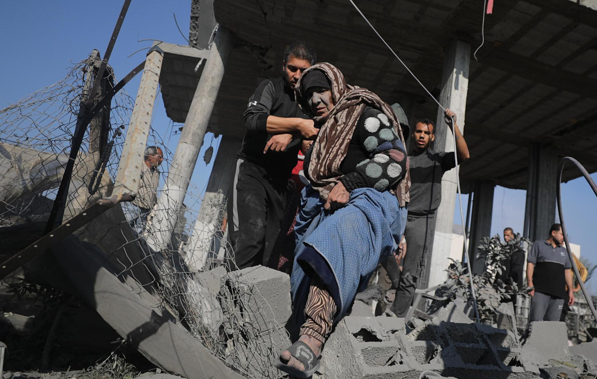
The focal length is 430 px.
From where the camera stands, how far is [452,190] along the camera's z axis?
676 cm

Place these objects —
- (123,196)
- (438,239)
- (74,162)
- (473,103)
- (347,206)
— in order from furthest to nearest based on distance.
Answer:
1. (473,103)
2. (438,239)
3. (74,162)
4. (347,206)
5. (123,196)

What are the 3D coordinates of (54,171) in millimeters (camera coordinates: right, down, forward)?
(-1594, -115, 2821)

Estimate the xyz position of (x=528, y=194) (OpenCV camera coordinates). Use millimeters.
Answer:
(6349, 130, 11973)

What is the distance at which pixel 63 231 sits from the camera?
1.89m

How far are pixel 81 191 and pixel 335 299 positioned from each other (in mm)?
1913

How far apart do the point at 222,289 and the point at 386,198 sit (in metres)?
1.07

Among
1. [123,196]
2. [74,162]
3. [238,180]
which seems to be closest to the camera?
[123,196]

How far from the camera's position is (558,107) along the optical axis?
9.91 m

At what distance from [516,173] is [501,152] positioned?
82.0 inches

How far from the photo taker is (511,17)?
7.03 metres

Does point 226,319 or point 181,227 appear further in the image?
point 181,227

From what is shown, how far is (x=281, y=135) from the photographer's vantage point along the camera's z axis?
9.22 ft

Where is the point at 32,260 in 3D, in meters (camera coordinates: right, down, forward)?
(-1.51, 0.40, 2.46)

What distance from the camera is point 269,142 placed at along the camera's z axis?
2824 mm

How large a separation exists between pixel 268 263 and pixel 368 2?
558cm

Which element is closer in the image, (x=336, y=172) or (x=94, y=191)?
(x=336, y=172)

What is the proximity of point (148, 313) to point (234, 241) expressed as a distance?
1010 mm

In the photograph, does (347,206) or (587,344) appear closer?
(347,206)

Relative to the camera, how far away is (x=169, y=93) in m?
11.6

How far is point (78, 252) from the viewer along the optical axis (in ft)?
7.64

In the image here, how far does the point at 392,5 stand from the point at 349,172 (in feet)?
18.9

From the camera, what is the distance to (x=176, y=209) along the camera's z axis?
301 centimetres
